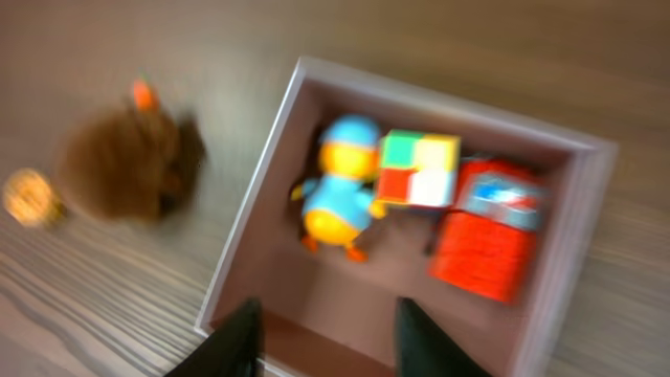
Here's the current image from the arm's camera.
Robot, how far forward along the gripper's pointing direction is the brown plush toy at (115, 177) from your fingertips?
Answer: ~18.4cm.
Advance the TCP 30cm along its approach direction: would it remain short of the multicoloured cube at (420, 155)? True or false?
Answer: False.
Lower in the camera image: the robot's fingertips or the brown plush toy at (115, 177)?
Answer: The robot's fingertips.
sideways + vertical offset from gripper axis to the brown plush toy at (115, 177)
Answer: Left by 18.0cm / down by 3.7cm.
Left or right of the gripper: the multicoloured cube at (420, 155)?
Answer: Right.
